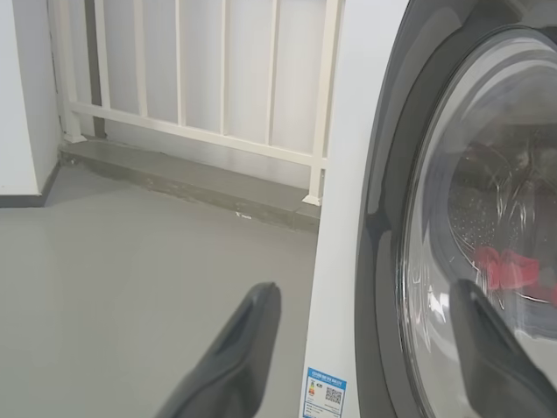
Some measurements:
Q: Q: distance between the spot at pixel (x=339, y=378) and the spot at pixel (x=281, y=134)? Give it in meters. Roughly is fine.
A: 1.01 meters
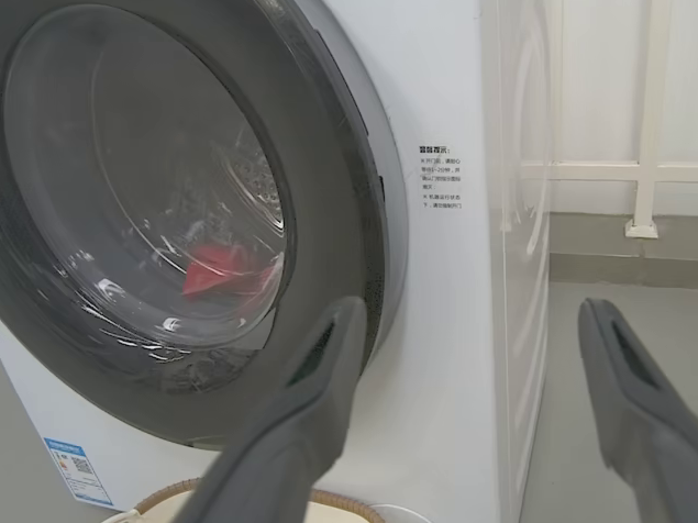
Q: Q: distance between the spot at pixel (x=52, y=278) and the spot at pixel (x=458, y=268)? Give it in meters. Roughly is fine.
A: 0.43 meters
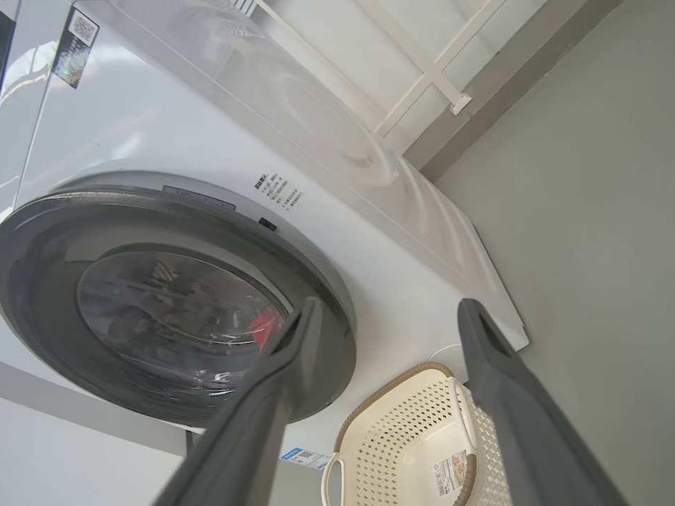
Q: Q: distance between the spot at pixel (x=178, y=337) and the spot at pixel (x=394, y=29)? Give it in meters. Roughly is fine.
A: 1.12 meters
